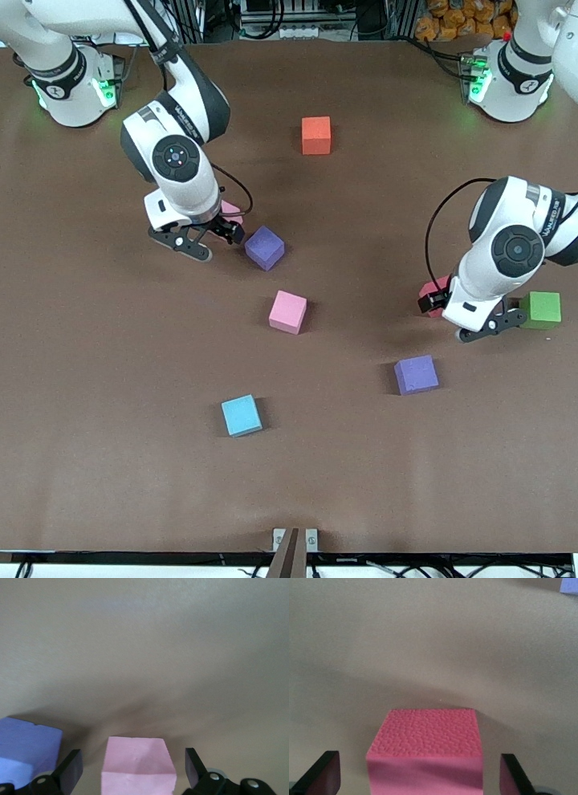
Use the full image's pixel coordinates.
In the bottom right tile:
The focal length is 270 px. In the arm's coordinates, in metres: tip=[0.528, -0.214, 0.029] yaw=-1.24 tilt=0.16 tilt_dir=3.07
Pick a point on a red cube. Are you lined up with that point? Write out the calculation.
Red cube: pixel (425, 770)
Where the gripper would land: (420, 766)
Error right in the picture ≈ 0.005 m
Error up in the picture ≈ 0.013 m
Picture right, in the arm's axes = (cos(yaw), sin(yaw)) = (cos(-1.24), sin(-1.24)) = (0.325, -0.946)
Picture up, in the arm's axes = (-sin(yaw), cos(yaw)) = (0.946, 0.325)
Move = error right · picture right + error up · picture up = 0.005 · (0.325, -0.946) + 0.013 · (0.946, 0.325) = (0.014, -0.001) m
Goal = tip + move = (0.528, -0.214) + (0.014, -0.001) = (0.542, -0.215) m
Length of the move = √(0.014² + (-0.001)²) = 0.014 m
Lined up (within 0.02 m)? 0.014 < 0.02, so yes
